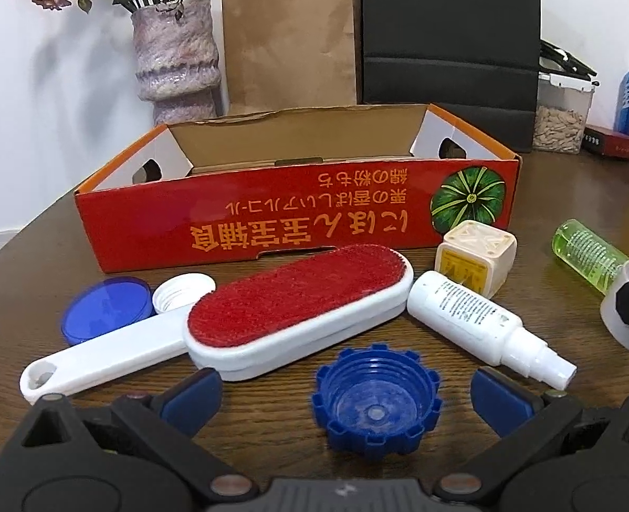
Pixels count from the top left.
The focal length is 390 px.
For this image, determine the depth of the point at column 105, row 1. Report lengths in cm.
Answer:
That's 53.9 centimeters.
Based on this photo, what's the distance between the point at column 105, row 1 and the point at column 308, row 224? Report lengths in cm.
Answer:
They're about 65.9 centimeters apart.
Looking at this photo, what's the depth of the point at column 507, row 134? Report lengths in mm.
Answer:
The depth is 503 millimeters.
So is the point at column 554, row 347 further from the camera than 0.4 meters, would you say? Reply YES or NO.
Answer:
NO
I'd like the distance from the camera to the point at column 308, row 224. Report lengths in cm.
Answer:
That's 27.0 centimeters.
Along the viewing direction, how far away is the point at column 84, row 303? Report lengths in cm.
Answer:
About 23.0 centimeters from the camera.
